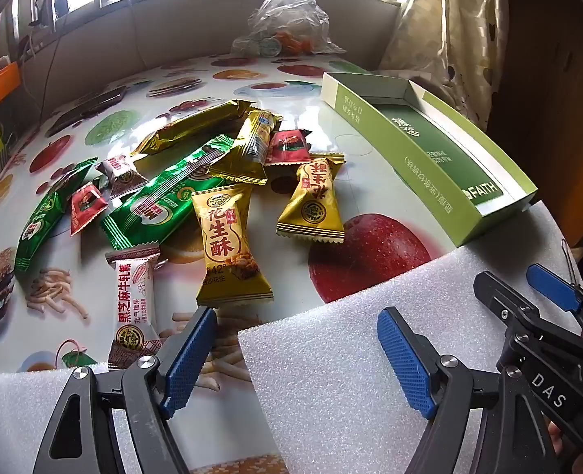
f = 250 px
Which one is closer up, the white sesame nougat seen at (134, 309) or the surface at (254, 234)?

The white sesame nougat seen at (134, 309)

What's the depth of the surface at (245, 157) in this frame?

Approx. 15.0 cm

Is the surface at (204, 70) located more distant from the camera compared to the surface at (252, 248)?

Yes

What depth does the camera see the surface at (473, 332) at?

Approx. 11.3 cm

